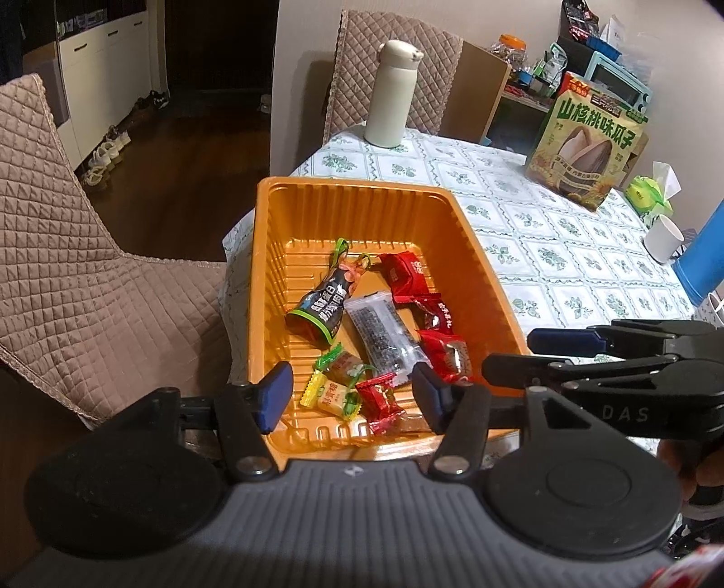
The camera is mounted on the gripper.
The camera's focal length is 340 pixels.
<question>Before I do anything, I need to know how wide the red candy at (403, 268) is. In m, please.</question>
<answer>Best guess: 0.037m.</answer>
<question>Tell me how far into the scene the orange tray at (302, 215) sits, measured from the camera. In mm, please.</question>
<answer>I'd estimate 347mm.</answer>
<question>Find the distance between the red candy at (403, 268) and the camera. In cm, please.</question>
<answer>Somewhere near 33.0cm.</answer>
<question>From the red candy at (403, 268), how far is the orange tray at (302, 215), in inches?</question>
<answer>About 4.6in apart.</answer>
